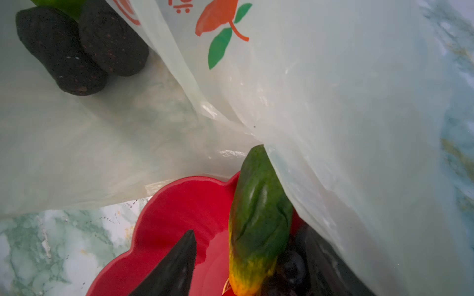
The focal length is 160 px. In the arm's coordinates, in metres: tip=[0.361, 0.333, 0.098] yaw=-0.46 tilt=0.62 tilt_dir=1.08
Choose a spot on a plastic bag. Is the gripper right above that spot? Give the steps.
Plastic bag: pixel (96, 150)
Where the gripper would land: (248, 234)
Gap right in the picture ~ -0.170 m
Gap up in the picture ~ 0.057 m
Picture right, in the arm's axes = (cos(yaw), sin(yaw)) = (cos(-0.46), sin(-0.46)) = (0.896, -0.444)
Picture up, in the arm's axes = (-sin(yaw), cos(yaw)) = (0.444, 0.896)
Move = gap right * picture right + gap up * picture up = -0.170 * (0.896, -0.444) + 0.057 * (0.444, 0.896) = (-0.127, 0.127) m
Target = tip + move = (0.361, 0.333) + (-0.127, 0.127) = (0.234, 0.460) m
Length of the move = sqrt((-0.127)**2 + 0.127**2) = 0.180 m
Lined up (within 0.02 m)? 0.180 >= 0.02, so no
